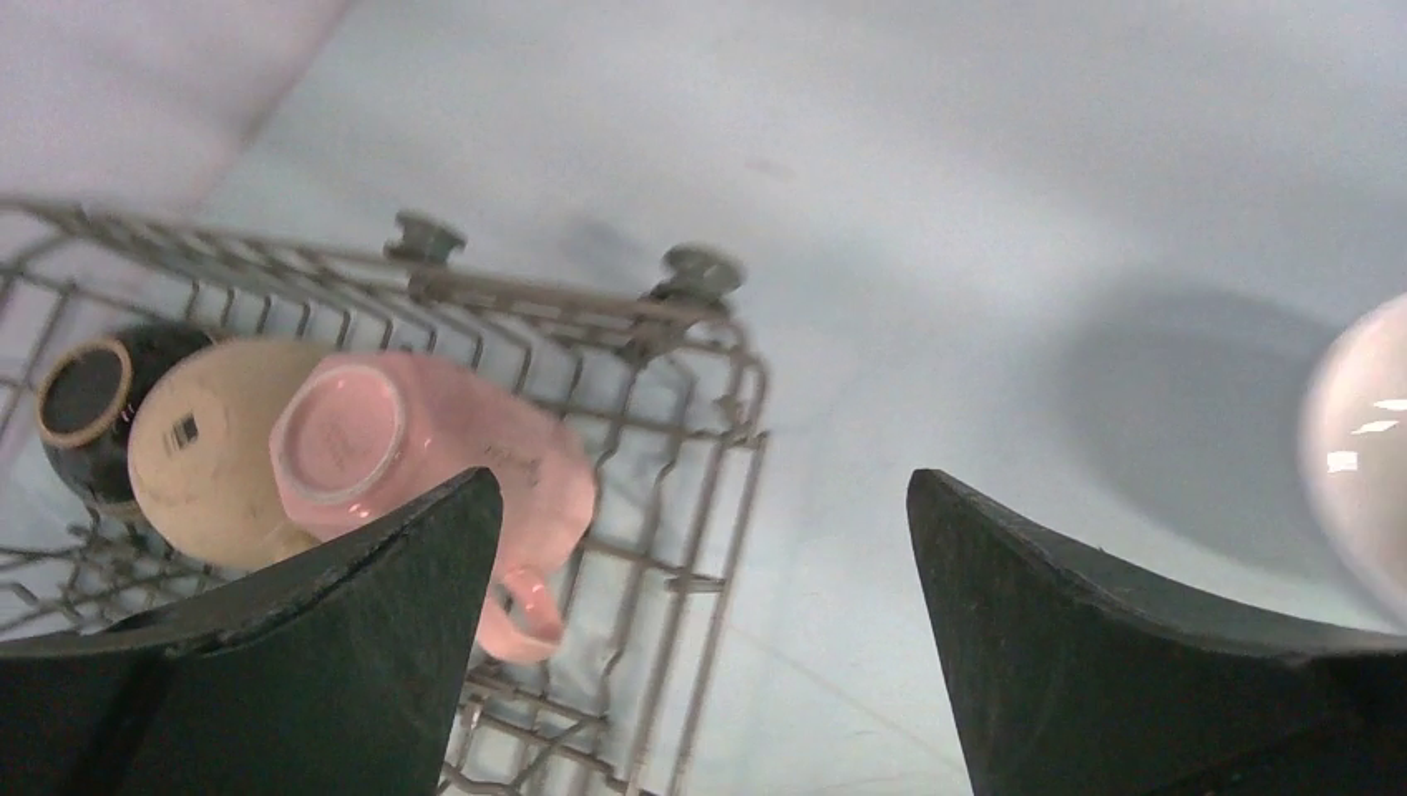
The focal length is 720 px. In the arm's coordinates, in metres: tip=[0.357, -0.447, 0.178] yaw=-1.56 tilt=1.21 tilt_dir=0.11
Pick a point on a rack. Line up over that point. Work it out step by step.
Rack: at (642, 365)
Spot straight below the gripper: (799, 557)
Offset right in the image ≈ -0.065 m
Offset up in the image ≈ 0.085 m
Image right, in the arm's axes = (cos(yaw), sin(yaw)) = (cos(-1.56), sin(-1.56)) = (0.011, -1.000)
Image up, in the arm's axes = (-sin(yaw), cos(yaw)) = (1.000, 0.011)
Move = offset right × image right + offset up × image up = -0.065 × (0.011, -1.000) + 0.085 × (1.000, 0.011) = (0.084, 0.066) m
Target = tip + move = (0.357, -0.447) + (0.084, 0.066) = (0.441, -0.381) m
Length of the move = √(0.084² + 0.066²) = 0.107 m
Lined up to begin with (within 0.02 m)? 0.107 ≥ 0.02, so no
